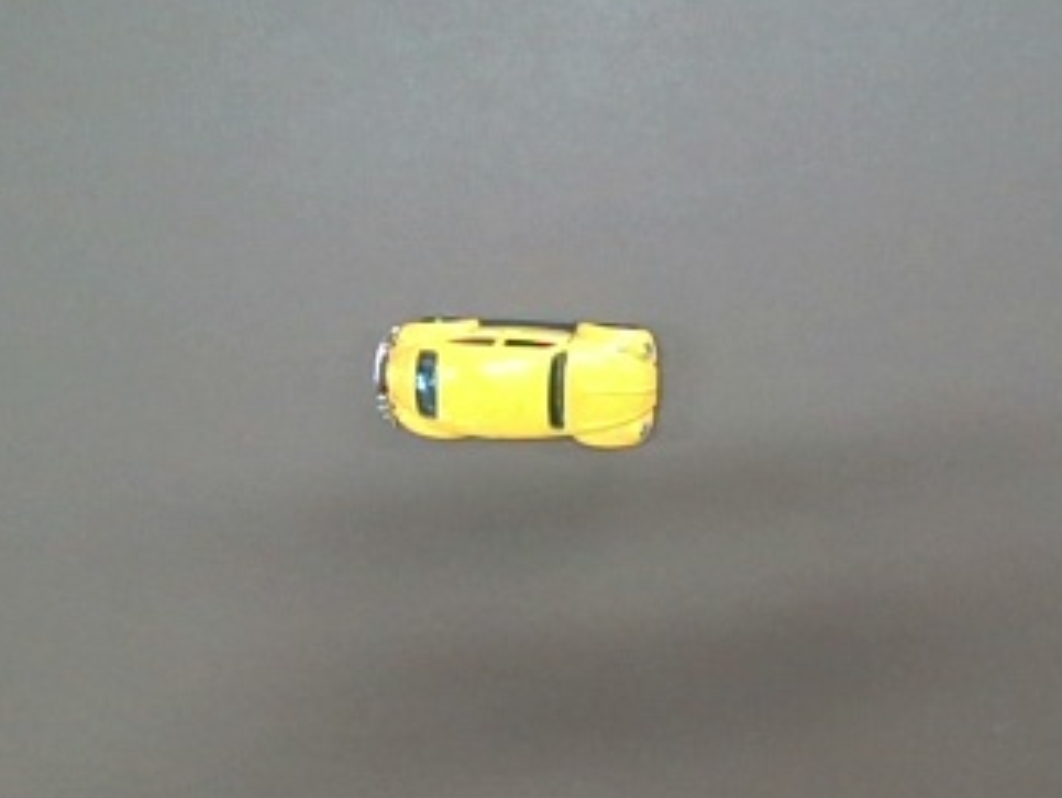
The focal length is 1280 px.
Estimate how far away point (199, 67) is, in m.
0.48
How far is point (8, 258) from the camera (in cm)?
50.1
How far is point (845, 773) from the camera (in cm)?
54.7
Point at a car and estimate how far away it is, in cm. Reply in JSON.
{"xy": [519, 380], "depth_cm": 47.7}
